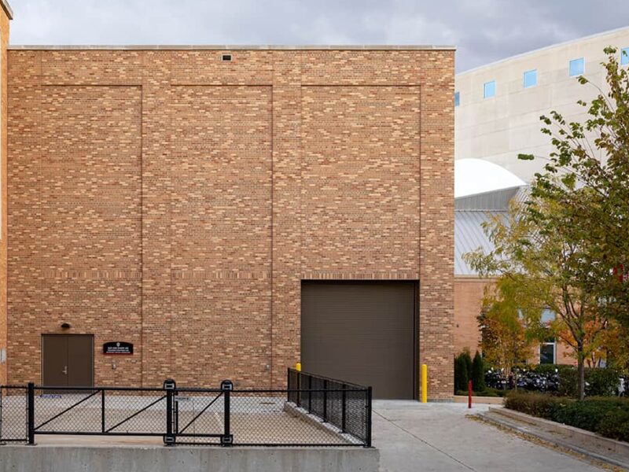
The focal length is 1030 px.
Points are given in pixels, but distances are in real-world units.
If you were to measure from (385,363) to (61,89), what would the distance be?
1405cm

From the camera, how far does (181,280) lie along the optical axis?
33.6m

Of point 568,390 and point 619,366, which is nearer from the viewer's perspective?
point 619,366

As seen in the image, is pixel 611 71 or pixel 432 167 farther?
pixel 432 167

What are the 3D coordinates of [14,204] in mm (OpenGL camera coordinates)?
(-9793, 1042, -33149)

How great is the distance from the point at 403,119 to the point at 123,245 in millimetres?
10122

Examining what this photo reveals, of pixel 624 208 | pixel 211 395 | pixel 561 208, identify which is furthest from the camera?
pixel 211 395

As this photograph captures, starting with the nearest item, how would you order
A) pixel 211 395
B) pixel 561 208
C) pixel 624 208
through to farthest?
1. pixel 624 208
2. pixel 561 208
3. pixel 211 395

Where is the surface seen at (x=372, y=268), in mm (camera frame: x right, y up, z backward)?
(1891, -1074, -34202)

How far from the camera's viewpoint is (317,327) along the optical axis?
34.6 m

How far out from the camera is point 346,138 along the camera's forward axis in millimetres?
34201

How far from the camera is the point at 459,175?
2814 inches

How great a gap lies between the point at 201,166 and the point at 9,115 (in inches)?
256

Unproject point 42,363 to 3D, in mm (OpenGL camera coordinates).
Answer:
(-8894, -4167, -33309)

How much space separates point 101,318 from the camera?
33360 mm

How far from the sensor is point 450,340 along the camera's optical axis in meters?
34.3

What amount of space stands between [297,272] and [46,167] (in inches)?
351

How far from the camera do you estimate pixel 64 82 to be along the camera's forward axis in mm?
33455

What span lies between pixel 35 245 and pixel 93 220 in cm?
206

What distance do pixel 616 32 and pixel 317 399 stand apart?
61431mm

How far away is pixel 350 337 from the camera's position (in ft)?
114

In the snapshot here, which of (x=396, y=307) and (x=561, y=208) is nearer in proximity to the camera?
(x=561, y=208)

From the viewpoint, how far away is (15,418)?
19427 mm
